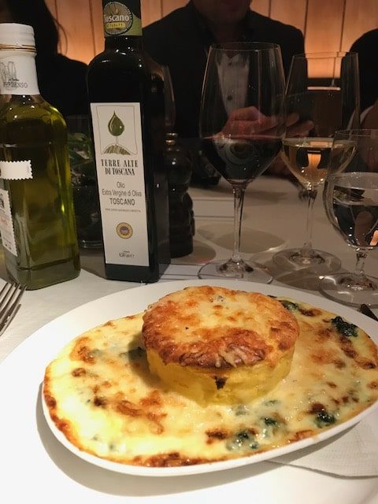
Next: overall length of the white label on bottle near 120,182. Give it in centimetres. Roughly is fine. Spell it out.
Fourteen centimetres
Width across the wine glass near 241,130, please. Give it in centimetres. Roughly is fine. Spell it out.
Seven centimetres
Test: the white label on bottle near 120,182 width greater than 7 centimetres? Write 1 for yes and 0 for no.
0
